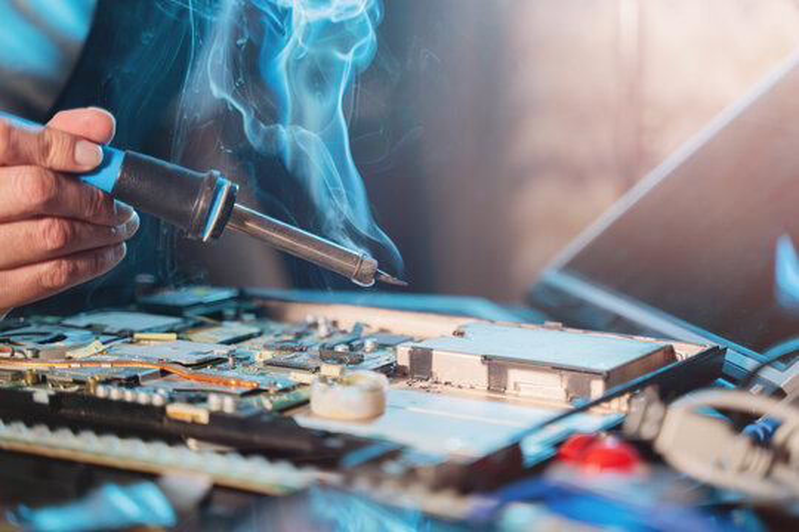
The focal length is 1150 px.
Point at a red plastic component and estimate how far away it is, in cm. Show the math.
Position in the image: (598, 454)
Edges: (560, 448), (639, 460)
Apparent size = √((639 - 560)² + (460 - 448)²) = 80 px
True size ≈ 2.9 cm
Depth = focal length · true size / apparent size = 1150 · 2.9 / 80 = 41.7 cm
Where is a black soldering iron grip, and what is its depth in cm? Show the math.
Position in the image: (170, 192)
Edges: (119, 173), (228, 215)
Apparent size = √((228 - 119)² + (215 - 173)²) = 117 px
True size ≈ 5.0 cm
Depth = focal length · true size / apparent size = 1150 · 5.0 / 117 = 49.1 cm
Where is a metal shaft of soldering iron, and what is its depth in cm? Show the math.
Position in the image: (309, 247)
Edges: (231, 215), (403, 285)
Apparent size = √((403 - 231)² + (285 - 215)²) = 186 px
True size ≈ 8.3 cm
Depth = focal length · true size / apparent size = 1150 · 8.3 / 186 = 51.3 cm
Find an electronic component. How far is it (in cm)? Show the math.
Position in the image: (533, 361)
Edges: (397, 358), (672, 361)
Apparent size = √((672 - 397)² + (361 - 358)²) = 275 px
True size ≈ 12.1 cm
Depth = focal length · true size / apparent size = 1150 · 12.1 / 275 = 50.6 cm
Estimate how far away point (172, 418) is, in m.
0.453
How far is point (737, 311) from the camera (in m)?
0.652
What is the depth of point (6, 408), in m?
0.491
